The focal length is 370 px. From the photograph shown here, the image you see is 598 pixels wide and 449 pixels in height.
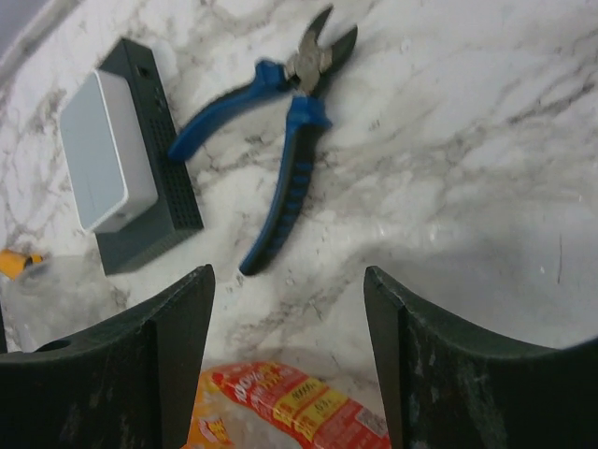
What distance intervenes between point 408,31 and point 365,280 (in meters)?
0.124

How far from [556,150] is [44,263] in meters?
0.476

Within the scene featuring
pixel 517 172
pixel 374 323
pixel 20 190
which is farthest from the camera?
pixel 20 190

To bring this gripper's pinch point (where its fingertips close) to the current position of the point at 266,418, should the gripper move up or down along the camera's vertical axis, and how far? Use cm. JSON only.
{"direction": "down", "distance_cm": 7.1}

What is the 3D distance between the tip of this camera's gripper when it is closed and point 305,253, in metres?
0.067

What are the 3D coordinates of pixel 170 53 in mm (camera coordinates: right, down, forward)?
(-101, -133, 280)

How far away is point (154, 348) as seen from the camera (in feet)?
0.297

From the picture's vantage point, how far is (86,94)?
0.259 m

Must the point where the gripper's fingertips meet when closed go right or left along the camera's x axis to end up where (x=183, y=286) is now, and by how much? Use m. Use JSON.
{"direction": "left", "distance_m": 0.033}

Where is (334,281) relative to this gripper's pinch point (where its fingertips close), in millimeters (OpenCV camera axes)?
(24, 10, 55)

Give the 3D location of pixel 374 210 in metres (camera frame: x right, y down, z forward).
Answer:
(0.038, -0.008, 0.190)

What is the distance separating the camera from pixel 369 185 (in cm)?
19.2

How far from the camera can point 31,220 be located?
0.431 m

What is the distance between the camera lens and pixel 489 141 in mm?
160

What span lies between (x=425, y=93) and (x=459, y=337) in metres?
0.134

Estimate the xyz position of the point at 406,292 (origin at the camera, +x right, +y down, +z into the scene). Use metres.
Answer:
(0.032, 0.020, 0.112)

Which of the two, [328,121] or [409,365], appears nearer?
[409,365]

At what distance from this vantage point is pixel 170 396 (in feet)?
0.329

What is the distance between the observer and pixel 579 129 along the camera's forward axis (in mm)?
142

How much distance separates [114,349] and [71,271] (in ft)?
1.207

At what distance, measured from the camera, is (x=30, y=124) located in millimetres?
427

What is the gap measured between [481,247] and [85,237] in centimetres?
35.4

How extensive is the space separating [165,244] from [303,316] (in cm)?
11.8

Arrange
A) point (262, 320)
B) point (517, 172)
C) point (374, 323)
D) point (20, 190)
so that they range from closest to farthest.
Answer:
1. point (374, 323)
2. point (517, 172)
3. point (262, 320)
4. point (20, 190)

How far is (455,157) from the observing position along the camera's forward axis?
168mm

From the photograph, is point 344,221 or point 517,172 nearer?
point 517,172

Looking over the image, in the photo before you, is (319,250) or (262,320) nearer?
(319,250)
